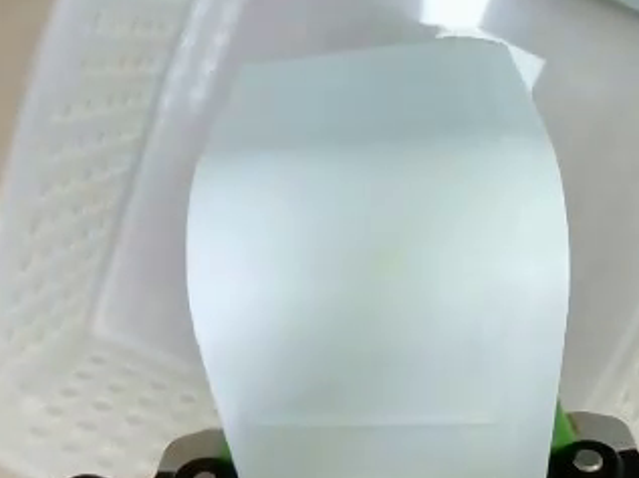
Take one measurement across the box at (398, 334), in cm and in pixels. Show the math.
True size ≈ 4.7 cm
Edge pixels: (200, 352), (568, 319)
Size in the image = √((568 − 200)² + (352 − 319)²) = 369 px
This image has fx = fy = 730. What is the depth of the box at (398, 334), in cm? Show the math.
Distance from the camera = focal length × true size / size in the image = 730 × 4.7 / 369 = 9.3 cm
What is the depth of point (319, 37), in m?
0.240
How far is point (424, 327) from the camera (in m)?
0.089
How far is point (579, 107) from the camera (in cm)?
23.3
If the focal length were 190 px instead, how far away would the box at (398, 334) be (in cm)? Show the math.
Distance from the camera = focal length × true size / size in the image = 190 × 4.7 / 369 = 2.4 cm
